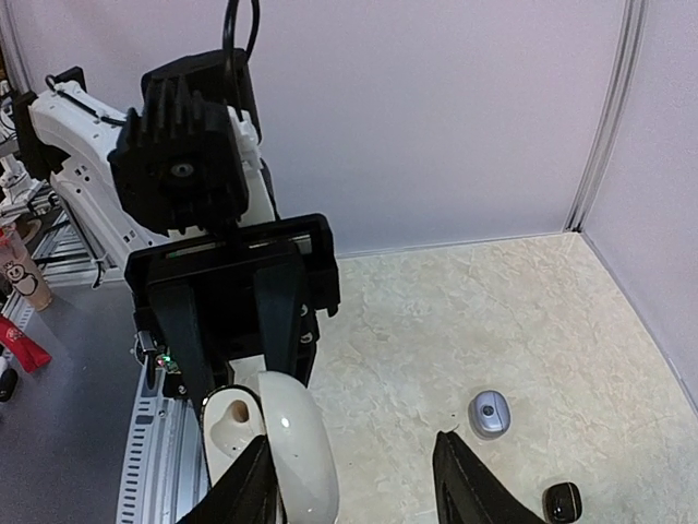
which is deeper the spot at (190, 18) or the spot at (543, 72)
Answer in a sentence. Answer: That's the spot at (543, 72).
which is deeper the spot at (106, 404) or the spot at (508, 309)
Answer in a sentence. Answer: That's the spot at (508, 309).
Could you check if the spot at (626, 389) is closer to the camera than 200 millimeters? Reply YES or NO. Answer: NO
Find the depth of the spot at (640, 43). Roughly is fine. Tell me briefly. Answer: 429 millimeters or so.
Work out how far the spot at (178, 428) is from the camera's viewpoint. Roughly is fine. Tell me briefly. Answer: Depth: 430 millimeters.
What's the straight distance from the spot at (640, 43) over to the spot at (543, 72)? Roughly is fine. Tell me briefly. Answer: ~207 millimeters
